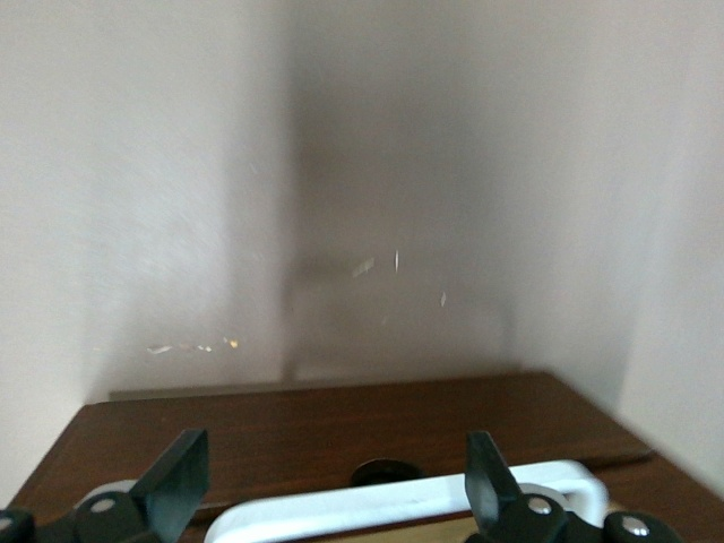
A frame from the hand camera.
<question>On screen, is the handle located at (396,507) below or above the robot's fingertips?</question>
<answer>below</answer>
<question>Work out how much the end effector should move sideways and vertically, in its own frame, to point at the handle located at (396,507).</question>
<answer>23 mm right; 32 mm down</answer>
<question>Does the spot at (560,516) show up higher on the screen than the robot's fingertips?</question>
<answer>no</answer>
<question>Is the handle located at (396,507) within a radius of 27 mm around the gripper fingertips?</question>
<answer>no</answer>
